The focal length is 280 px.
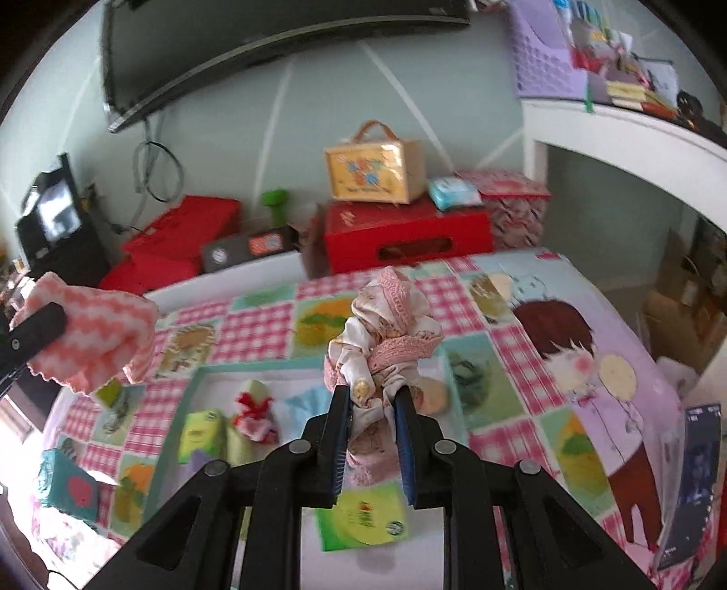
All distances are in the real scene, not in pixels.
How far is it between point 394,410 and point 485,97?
79.0cm

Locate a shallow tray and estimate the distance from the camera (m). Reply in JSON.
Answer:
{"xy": [200, 381], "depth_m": 0.291}

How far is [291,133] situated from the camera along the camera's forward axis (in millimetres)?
569

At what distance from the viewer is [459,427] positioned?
205mm

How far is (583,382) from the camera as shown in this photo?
21.9 centimetres

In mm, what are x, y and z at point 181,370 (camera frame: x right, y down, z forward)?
(-270, 72, 333)

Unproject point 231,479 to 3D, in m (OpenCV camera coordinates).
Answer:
(-0.039, 0.046, 0.064)

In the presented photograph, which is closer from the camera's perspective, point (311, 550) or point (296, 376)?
point (311, 550)

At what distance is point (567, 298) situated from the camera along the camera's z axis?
31.1 cm

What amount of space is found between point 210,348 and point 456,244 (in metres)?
0.46

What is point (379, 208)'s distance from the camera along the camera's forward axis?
0.56 m

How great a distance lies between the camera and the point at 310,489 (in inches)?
2.52

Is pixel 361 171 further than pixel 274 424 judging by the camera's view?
Yes

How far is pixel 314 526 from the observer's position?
0.565 feet

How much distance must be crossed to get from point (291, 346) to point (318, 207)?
0.50 m

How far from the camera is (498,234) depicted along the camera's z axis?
1.859 feet

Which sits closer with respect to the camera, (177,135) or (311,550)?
(311,550)

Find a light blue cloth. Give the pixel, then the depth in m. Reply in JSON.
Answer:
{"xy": [305, 406], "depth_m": 0.239}

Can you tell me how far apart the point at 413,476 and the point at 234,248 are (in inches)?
19.60
